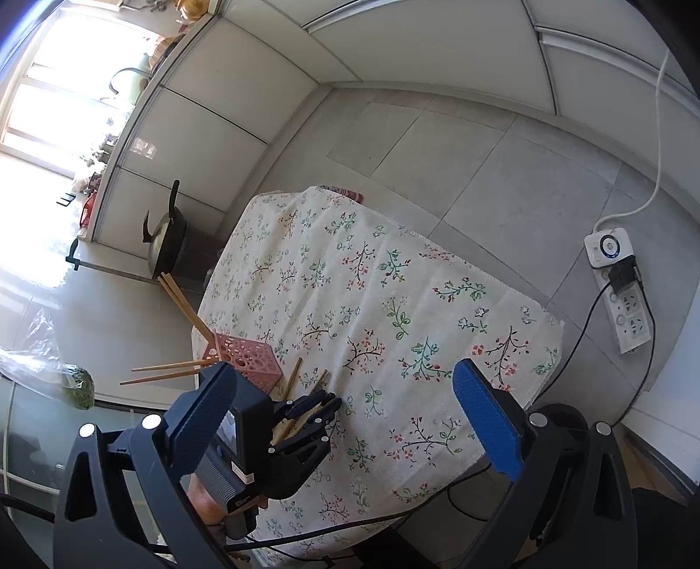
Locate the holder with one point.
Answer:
(245,355)

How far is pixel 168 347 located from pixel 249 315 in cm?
64.1

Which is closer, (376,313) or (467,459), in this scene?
(467,459)

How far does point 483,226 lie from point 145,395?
0.924 m

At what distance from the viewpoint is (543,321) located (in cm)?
19.7

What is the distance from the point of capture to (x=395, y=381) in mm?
266

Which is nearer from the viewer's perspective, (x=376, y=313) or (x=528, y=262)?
(x=376, y=313)

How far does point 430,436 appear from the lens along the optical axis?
222 millimetres

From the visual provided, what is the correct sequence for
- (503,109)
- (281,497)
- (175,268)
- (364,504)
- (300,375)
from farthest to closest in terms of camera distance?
(175,268), (503,109), (300,375), (364,504), (281,497)

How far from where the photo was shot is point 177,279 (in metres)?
1.054

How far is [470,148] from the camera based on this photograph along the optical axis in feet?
1.826

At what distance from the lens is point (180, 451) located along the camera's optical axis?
0.061 m

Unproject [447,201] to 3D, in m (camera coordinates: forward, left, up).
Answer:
(0.573, -0.237, 0.205)

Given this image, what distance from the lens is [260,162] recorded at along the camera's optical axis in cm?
118.7

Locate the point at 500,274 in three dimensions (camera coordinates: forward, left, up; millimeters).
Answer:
(462, -301, 30)

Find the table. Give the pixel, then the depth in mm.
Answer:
[394, 307], 290 mm

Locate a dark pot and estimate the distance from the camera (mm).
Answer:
[164,239], 873 mm

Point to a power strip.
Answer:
(621, 298)

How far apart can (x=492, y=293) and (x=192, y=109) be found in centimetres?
128.5

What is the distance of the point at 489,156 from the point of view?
20.30 inches

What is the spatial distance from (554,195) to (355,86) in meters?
0.941
